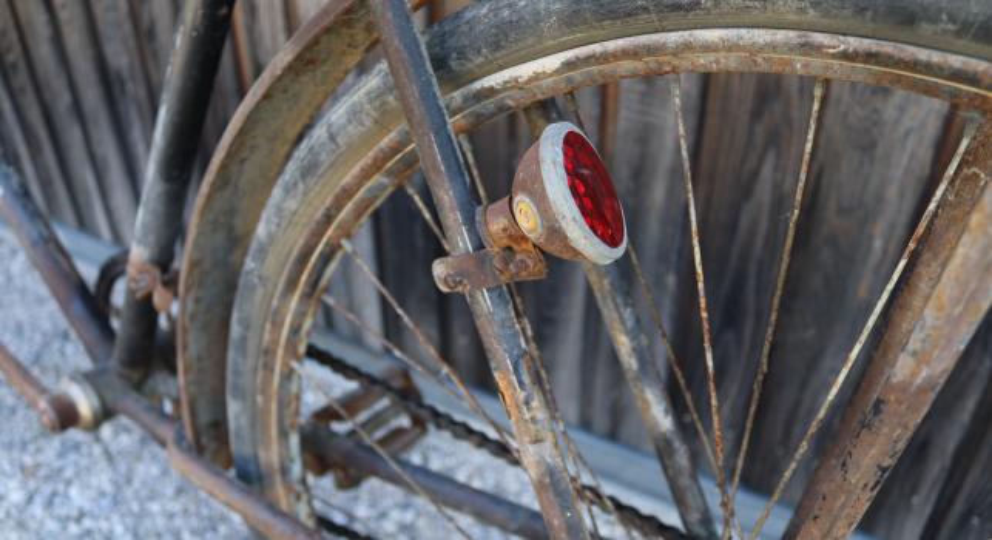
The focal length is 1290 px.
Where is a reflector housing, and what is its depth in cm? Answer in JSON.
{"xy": [593, 189], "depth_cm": 57.8}
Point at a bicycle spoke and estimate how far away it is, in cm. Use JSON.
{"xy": [779, 286], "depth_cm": 61.8}
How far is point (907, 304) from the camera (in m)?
0.57
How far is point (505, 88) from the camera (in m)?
0.64
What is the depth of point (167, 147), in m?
0.82
